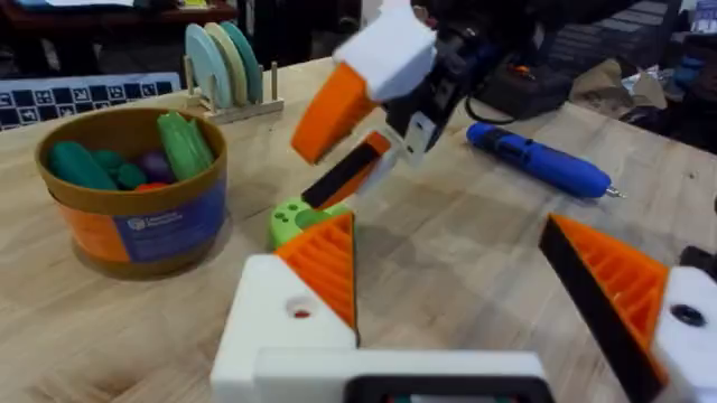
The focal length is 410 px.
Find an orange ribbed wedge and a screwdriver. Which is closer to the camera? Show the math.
Orange ribbed wedge: at (326, 263), depth ~ 13.2 cm
Screwdriver: at (538, 159), depth ~ 56.1 cm
Comparison: 13.2 < 56.1
Closer: orange ribbed wedge
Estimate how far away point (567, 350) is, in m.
0.349
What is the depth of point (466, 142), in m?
0.644
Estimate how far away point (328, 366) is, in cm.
8.9
